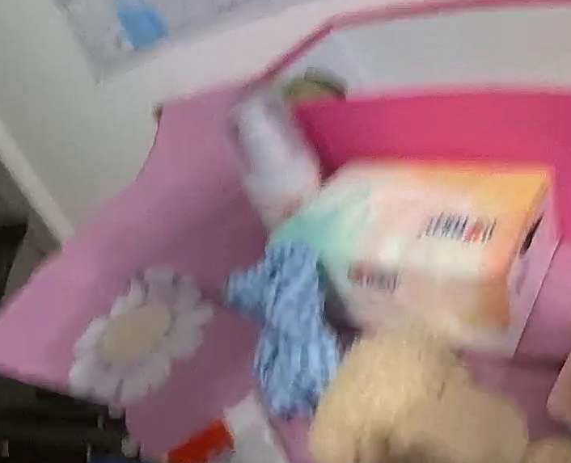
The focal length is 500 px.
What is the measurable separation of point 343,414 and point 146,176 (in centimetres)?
54.4

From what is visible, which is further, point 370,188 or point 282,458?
point 370,188

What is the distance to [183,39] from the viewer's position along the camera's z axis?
0.66m

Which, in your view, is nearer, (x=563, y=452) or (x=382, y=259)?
(x=563, y=452)

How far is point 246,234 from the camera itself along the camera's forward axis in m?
0.40

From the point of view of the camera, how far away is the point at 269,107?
277mm

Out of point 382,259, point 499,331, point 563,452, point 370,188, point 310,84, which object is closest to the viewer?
point 563,452

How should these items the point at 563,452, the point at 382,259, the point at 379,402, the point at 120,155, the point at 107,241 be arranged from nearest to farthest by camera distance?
the point at 563,452 → the point at 379,402 → the point at 382,259 → the point at 107,241 → the point at 120,155

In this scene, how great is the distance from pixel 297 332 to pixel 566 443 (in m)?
0.12

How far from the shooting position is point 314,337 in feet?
0.68

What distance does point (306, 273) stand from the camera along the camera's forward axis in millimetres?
223

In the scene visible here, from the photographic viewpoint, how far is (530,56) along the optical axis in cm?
35.3

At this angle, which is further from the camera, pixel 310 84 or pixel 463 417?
pixel 310 84

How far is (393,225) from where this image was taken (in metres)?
0.22

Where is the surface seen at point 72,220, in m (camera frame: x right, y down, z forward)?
(-0.660, -0.059, 1.468)

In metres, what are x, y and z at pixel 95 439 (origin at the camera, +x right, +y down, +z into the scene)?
(-0.075, 0.076, 0.171)

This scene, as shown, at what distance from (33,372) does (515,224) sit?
0.38 metres

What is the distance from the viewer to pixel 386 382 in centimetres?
17.3

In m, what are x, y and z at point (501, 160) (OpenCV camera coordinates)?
(0.109, -0.041, 0.241)

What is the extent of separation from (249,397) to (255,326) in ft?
0.19

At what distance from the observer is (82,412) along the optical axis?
18.6 centimetres

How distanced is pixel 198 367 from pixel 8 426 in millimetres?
140

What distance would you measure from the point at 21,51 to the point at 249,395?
1.05 metres
